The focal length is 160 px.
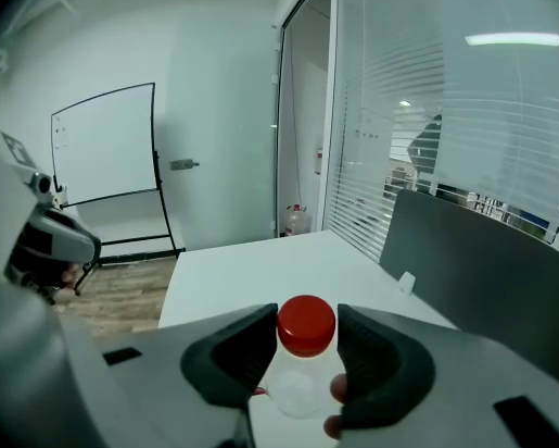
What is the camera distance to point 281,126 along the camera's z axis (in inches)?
56.89

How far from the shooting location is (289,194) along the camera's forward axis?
188.4 cm

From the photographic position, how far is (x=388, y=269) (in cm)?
39.2

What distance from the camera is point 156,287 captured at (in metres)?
1.333

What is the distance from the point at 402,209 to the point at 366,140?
0.971ft

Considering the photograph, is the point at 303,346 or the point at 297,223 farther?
the point at 297,223

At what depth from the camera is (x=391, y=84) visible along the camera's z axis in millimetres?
332

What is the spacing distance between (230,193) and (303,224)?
914 mm

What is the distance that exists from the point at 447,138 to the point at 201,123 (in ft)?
4.970

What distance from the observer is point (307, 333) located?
92mm

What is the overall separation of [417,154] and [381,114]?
0.618 feet

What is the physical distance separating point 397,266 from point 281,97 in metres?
1.638

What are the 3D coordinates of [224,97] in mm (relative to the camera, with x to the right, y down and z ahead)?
(-487, -1032, 1144)

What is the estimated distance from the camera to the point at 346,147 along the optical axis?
22.86 inches

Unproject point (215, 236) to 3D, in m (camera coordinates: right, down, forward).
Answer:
(-0.615, 0.118, 1.544)

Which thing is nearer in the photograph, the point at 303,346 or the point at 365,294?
the point at 303,346

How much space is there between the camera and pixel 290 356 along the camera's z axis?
0.769 ft

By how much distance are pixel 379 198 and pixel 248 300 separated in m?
0.476

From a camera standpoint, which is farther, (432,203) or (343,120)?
(343,120)

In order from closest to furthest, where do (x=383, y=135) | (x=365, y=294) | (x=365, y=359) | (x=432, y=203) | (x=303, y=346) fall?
(x=365, y=359) < (x=303, y=346) < (x=432, y=203) < (x=365, y=294) < (x=383, y=135)

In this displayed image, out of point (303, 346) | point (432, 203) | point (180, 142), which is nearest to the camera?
point (303, 346)

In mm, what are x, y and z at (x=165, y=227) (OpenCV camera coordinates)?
(-1113, 36, 1468)

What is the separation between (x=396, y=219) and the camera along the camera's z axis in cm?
35.2
